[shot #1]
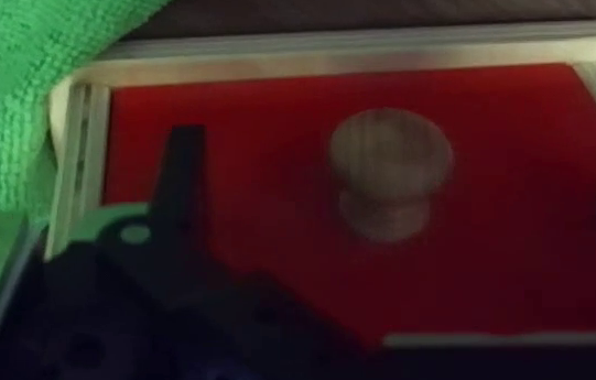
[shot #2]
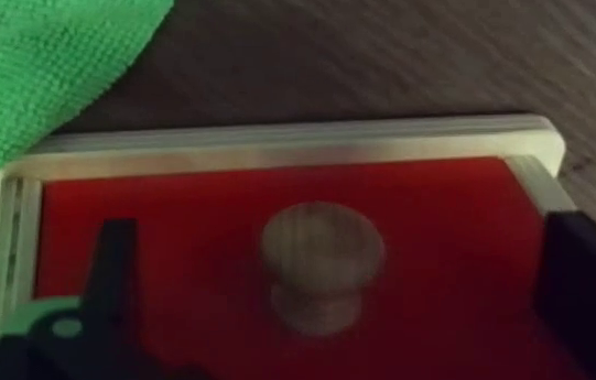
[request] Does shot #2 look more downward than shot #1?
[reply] No
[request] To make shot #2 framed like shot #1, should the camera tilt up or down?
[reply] Down
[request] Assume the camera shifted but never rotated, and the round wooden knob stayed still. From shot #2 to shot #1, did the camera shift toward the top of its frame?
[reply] No
